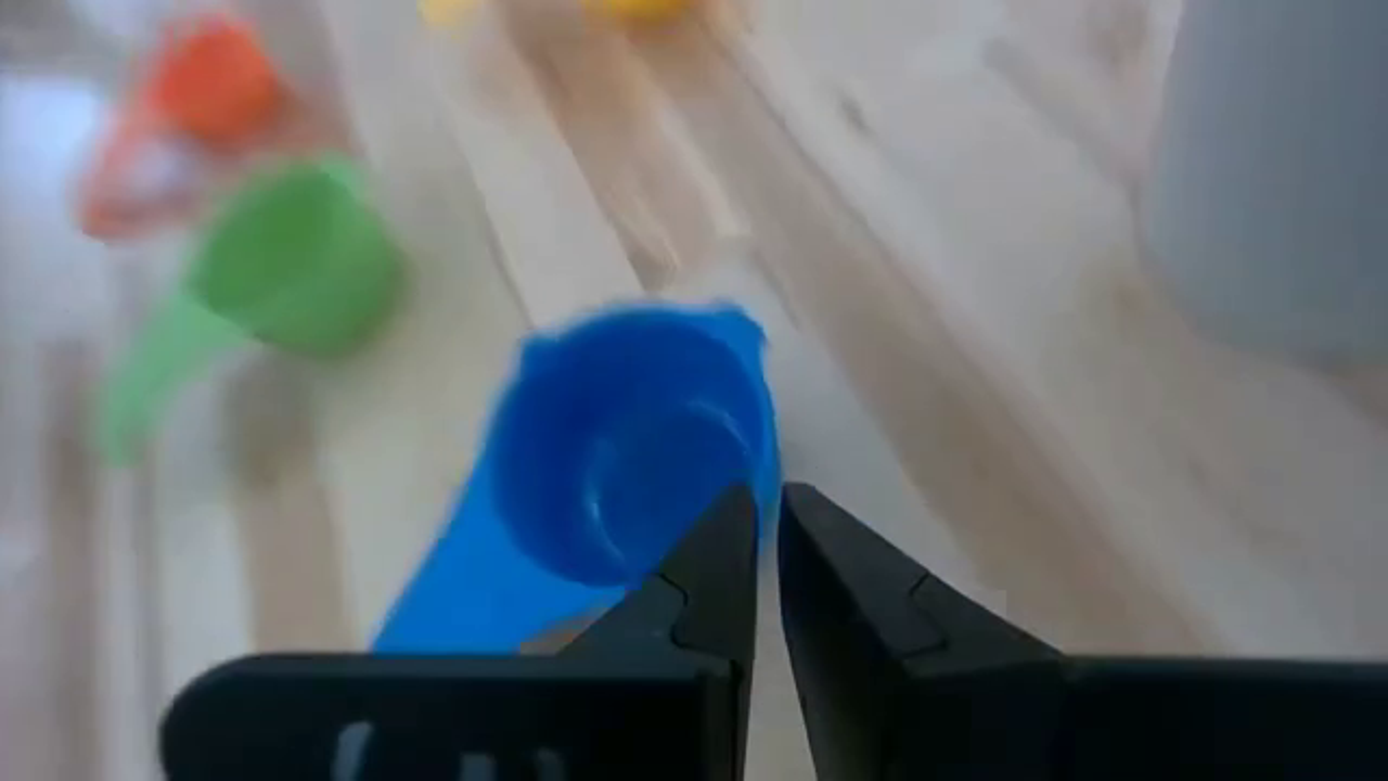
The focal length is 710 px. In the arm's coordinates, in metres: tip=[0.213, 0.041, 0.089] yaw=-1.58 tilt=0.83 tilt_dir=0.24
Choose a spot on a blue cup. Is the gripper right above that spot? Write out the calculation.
Blue cup: at (619, 465)
Spot straight below the gripper: (836, 608)
Gap right in the image ≈ -0.061 m
Gap up in the image ≈ 0.042 m
Image right, in the arm's axes = (cos(yaw), sin(yaw)) = (cos(-1.58), sin(-1.58)) = (-0.009, -1.000)
Image up, in the arm's axes = (-sin(yaw), cos(yaw)) = (1.000, -0.009)
Move = gap right * image right + gap up * image up = -0.061 * (-0.009, -1.000) + 0.042 * (1.000, -0.009) = (0.043, 0.061) m
Target = tip + move = (0.213, 0.041) + (0.043, 0.061) = (0.256, 0.102) m
Distance to move = sqrt(0.043^2 + 0.061^2) = 0.075 m
Lined up (within 0.02 m)? 0.075 >= 0.02, so no
